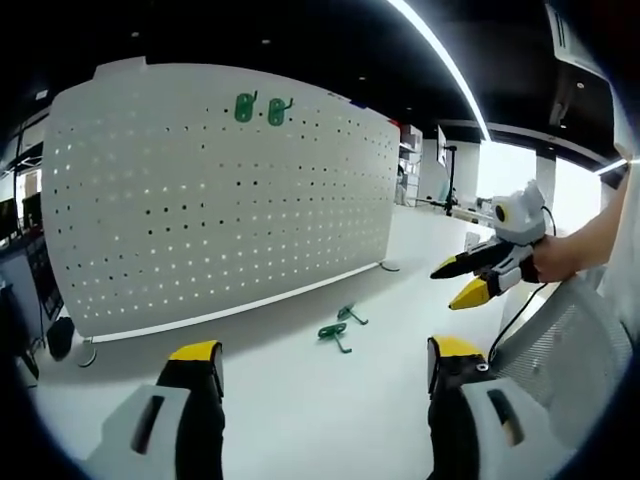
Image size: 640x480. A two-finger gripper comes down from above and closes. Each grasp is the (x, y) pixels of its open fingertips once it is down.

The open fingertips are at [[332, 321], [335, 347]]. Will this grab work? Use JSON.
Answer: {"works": true}

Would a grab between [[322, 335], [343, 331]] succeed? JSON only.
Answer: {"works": false, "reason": "too_narrow"}

